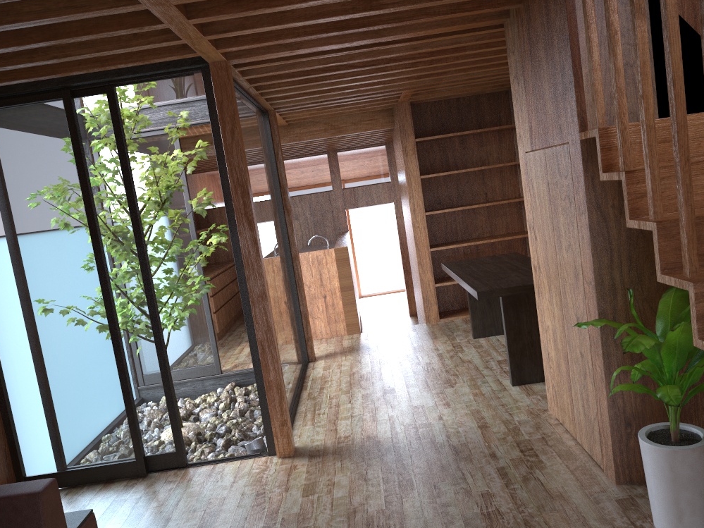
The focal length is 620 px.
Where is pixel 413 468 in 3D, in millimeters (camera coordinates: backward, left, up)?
(-3302, -325, -1083)

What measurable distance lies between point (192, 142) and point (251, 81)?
9.13ft

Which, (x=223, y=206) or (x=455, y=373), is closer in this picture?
(x=455, y=373)

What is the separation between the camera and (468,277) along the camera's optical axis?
474 cm

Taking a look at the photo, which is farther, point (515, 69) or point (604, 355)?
point (515, 69)

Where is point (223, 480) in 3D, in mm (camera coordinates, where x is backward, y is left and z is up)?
(-3523, 725, -1218)

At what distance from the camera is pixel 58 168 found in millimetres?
3542

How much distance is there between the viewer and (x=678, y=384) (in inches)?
92.9

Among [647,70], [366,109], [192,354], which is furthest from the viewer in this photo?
[366,109]

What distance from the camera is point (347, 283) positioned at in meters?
6.56

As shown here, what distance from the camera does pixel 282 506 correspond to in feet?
10.2

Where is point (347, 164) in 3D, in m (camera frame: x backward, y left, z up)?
(-8.93, 0.07, 1.42)

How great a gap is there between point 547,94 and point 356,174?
606 cm

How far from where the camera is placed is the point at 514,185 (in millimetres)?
6797

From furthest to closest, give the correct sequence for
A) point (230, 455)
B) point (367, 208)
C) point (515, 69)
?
point (367, 208), point (230, 455), point (515, 69)

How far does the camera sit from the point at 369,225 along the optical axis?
11186 mm

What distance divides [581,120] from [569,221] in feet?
1.64

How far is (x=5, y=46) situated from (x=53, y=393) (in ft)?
6.55

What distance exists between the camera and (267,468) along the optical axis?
3.59m

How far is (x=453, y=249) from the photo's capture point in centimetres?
688

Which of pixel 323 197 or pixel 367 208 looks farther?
pixel 367 208

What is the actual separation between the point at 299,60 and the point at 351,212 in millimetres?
7459

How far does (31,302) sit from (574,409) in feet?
10.1
